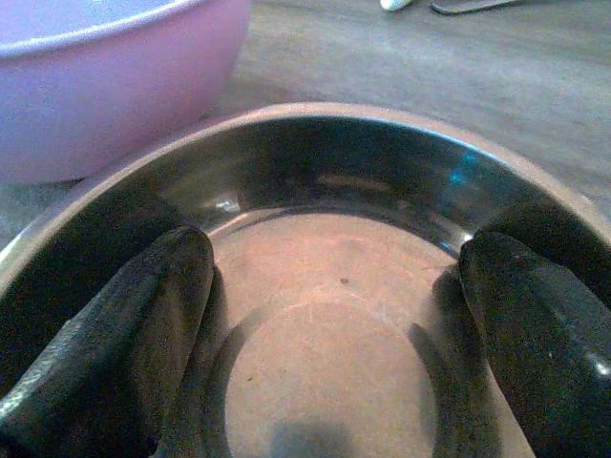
What depth does the camera see the point at (110, 249) at? 98 mm
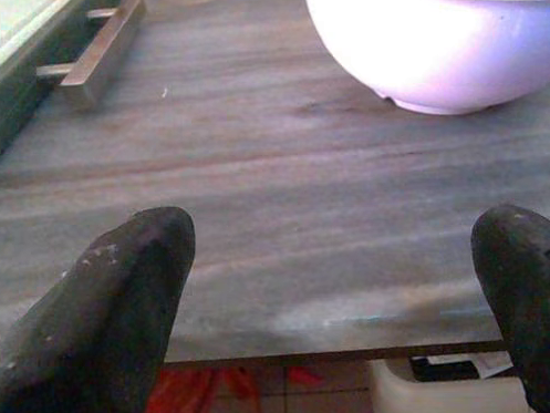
What depth does the camera see the point at (402, 119) at? 201 mm
